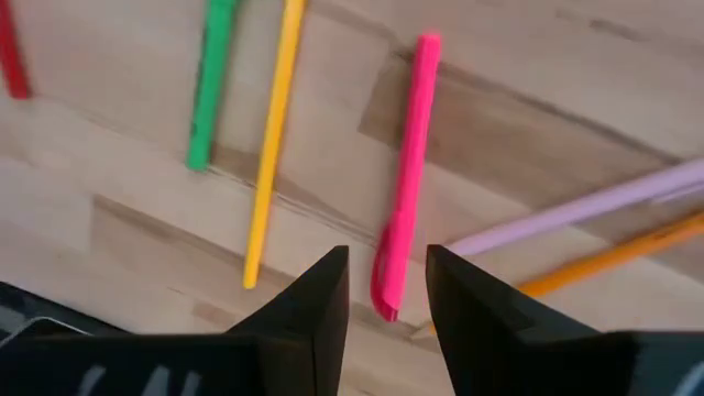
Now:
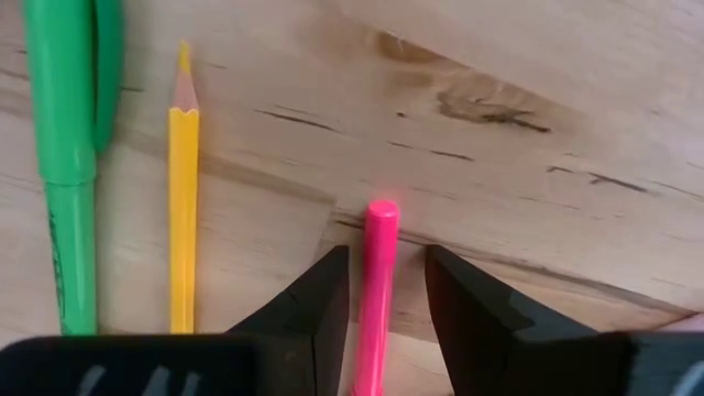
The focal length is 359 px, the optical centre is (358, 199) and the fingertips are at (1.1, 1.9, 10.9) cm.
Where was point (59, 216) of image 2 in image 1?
[212, 31]
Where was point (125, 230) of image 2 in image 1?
[247, 56]
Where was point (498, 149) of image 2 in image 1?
out of view
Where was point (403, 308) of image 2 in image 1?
[437, 138]
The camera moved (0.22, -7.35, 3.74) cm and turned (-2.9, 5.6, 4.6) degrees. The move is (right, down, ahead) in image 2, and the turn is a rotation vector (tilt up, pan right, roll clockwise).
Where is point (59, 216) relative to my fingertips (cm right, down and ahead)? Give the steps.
In image 1: (212, 31)
Lens distortion: small
With the camera's turn undone = (212, 31) rotated by (2.9, -5.6, -4.6) degrees = (150, 14)
Parallax in y = 14 − 216 = -202 px
Pixels from centre = 14 − 199 = -185 px
Depth = (focal length × move down − pixels from centre × move ahead) ÷ parallax = (359 × (-7.35) − (-185) × 3.74) ÷ (-202) = (-2638.65 − (-691.9)) ÷ (-202) = -1946.75 ÷ (-202) = 9.6 cm
Right of the camera ≈ -8.2 cm
Down from the camera ≈ 0.4 cm
From the fingertips = (right, down, depth) − fingertips = (-8.2, 0.4, 9.6) − (1.1, 1.9, 10.9) = (-9.3, -1.5, -1.3) cm
Between the fingers? no
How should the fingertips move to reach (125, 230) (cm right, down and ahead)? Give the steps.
In image 1: (247, 56)
Lens distortion: small
With the camera's turn undone = (247, 56) rotated by (2.9, -5.6, -4.6) degrees = (192, 40)
Parallax in y = 40 − 230 = -190 px
Pixels from centre = 40 − 199 = -159 px
Depth = (focal length × move down − pixels from centre × move ahead) ÷ parallax = (359 × (-7.35) − (-159) × 3.74) ÷ (-190) = (-2638.65 − (-594.66)) ÷ (-190) = -2043.99 ÷ (-190) = 10.8 cm
Right of the camera = (x − centre x) × depth ÷ focal length = (125 − 358) × 10.8 ÷ 359 = -7.0 cm
Down from the camera = (y − centre y) × depth ÷ focal length = (230 − 199) × 10.8 ÷ 359 = 0.9 cm
From the fingertips = (right, down, depth) − fingertips = (-7.0, 0.9, 10.8) − (1.1, 1.9, 10.9) = (-8.1, -1.0, -0.1) cm
Between the fingers? no
